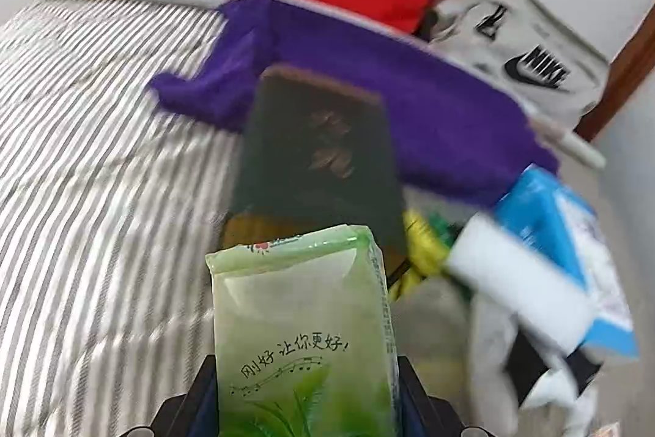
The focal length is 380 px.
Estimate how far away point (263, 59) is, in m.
0.25
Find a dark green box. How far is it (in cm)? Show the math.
Pixel: (320, 163)
Opposite edges: (238, 153), (404, 193)
Span in the image = sqrt((404 - 238)^2 + (193 - 153)^2) = 171 px
Actual span ≈ 7.6 cm
Depth = focal length * actual span / span in the image = 380 * 7.6 / 171 = 16.9 cm
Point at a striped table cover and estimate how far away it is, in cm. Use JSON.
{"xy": [7, 242], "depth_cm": 15.1}
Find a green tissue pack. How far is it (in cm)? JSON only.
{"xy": [304, 358], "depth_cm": 9.9}
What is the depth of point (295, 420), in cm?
9.7
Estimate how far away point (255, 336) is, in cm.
10.4
